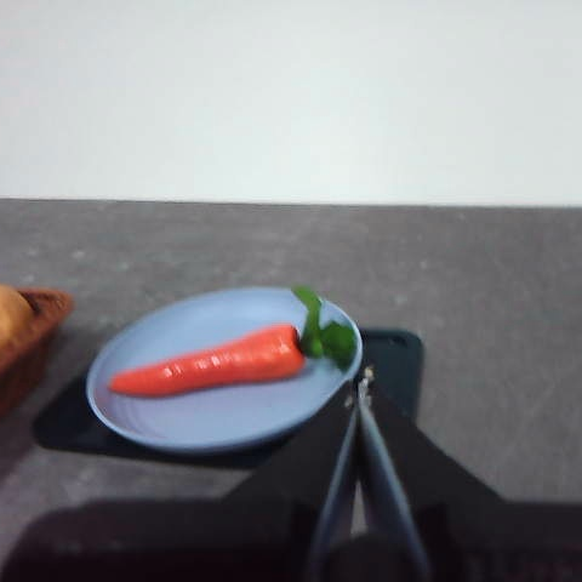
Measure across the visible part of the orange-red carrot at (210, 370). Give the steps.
Real span ≈ 12.5 cm
Endpoints: (128, 394), (297, 346)
Span in the image = √((297 - 128)² + (394 - 346)²) = 176 px
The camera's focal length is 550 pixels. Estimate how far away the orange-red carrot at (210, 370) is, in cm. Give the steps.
Distance from the camera = focal length · real span / span in the image = 550 · 12.5 / 176 = 39.1 cm
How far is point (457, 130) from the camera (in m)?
0.72
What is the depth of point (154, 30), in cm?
72.9
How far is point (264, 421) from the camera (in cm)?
37.8
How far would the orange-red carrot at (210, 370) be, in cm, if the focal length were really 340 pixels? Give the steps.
Distance from the camera = focal length · real span / span in the image = 340 · 12.5 / 176 = 24.1 cm
